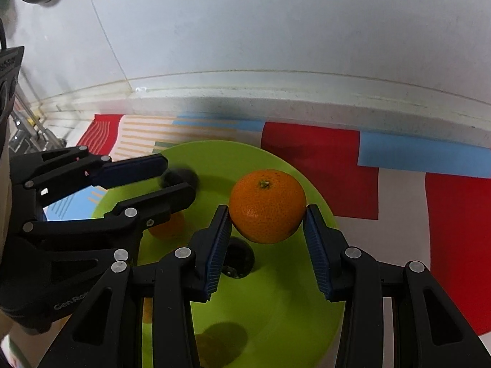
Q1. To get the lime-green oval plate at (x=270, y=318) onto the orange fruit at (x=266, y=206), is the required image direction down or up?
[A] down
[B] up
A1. B

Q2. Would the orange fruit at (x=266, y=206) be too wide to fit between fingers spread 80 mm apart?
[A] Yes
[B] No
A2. B

